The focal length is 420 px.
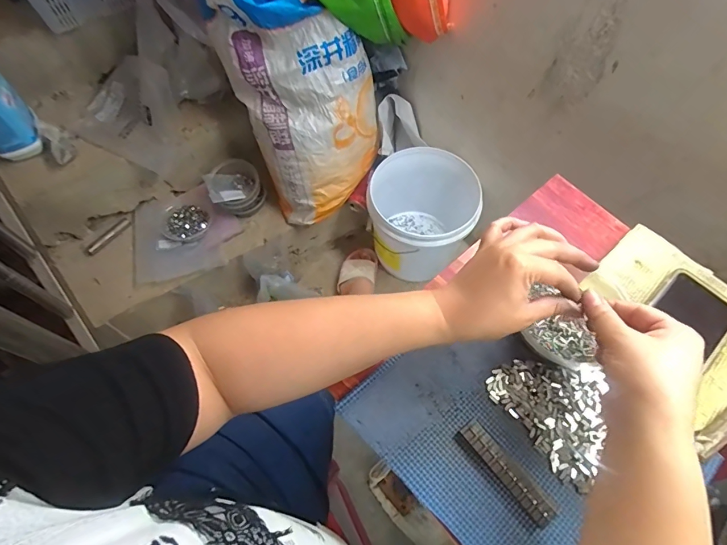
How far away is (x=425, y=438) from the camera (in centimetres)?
38.6

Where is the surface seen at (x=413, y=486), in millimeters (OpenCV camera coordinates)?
(44, 189, 370)

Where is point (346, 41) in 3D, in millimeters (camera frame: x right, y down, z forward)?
(-34, -455, 823)

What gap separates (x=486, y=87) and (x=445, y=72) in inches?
5.60

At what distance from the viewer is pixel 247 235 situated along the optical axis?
1.077 metres

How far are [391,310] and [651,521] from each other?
0.211 m

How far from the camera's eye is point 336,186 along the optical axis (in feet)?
3.312

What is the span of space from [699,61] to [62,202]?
124.8 cm

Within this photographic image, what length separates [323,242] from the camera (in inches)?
48.81

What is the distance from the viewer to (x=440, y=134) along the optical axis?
1.073 meters

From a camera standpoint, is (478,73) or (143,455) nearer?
(143,455)

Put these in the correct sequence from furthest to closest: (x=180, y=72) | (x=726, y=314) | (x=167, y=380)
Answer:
(x=180, y=72), (x=726, y=314), (x=167, y=380)

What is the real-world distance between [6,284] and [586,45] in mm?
1044

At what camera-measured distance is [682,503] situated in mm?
246

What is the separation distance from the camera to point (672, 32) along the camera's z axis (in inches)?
21.07

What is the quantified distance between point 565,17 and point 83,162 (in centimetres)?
105.0

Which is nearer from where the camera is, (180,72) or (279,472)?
(279,472)

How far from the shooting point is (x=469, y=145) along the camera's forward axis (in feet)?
3.259

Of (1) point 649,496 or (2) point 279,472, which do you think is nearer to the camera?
(1) point 649,496

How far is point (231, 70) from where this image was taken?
865 mm

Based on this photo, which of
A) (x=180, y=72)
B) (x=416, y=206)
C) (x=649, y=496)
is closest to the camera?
(x=649, y=496)

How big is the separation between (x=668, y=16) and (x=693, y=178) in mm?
218

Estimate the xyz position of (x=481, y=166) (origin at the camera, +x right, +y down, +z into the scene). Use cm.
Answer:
(27.9, -25.0, 98.8)
